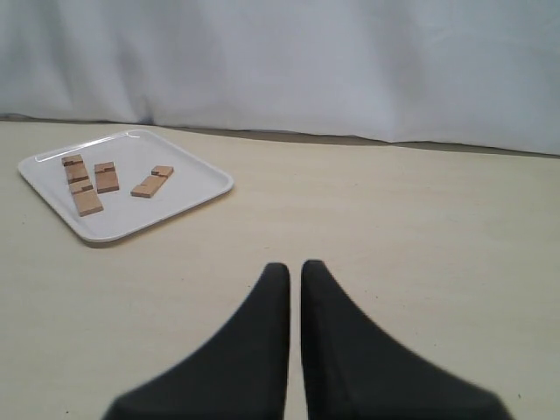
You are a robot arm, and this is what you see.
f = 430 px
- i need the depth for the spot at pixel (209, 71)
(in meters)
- 0.672 m
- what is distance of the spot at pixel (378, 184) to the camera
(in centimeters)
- 58.0 cm
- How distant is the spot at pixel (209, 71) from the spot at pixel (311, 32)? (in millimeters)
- 168 mm
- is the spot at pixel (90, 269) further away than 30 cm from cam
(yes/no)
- Yes
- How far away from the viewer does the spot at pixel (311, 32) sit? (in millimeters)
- 623 mm
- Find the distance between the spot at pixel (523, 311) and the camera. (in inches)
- 15.1 in
